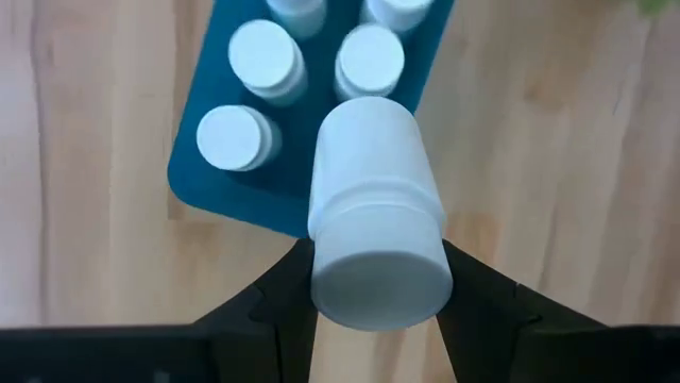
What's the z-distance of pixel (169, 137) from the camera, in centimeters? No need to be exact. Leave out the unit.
26
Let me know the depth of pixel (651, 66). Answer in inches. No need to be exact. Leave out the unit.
11
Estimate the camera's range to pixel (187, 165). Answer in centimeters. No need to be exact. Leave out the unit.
20
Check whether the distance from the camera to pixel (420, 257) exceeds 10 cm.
no
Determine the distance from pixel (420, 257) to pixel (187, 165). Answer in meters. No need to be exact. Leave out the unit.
0.16
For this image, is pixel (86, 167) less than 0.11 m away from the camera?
no
